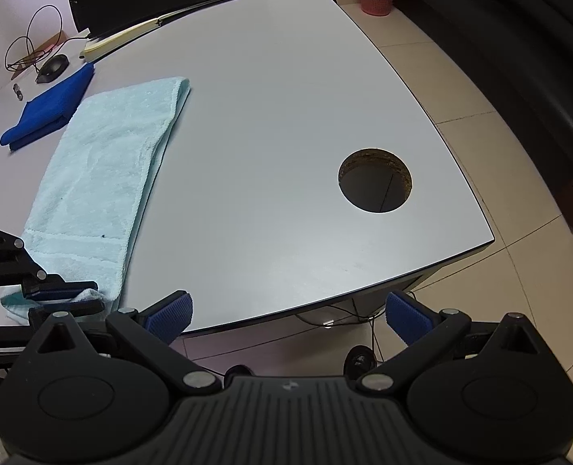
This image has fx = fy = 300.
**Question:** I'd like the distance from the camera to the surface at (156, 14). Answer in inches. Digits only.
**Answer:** 14.6

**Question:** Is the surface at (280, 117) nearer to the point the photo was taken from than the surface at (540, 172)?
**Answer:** yes

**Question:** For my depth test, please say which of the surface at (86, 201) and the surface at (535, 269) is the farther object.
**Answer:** surface at (535, 269)

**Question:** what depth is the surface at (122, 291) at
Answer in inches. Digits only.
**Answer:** 8.6

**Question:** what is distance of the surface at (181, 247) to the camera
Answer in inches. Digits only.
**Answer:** 8.9

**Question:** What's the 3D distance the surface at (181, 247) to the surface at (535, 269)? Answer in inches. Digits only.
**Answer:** 48.4

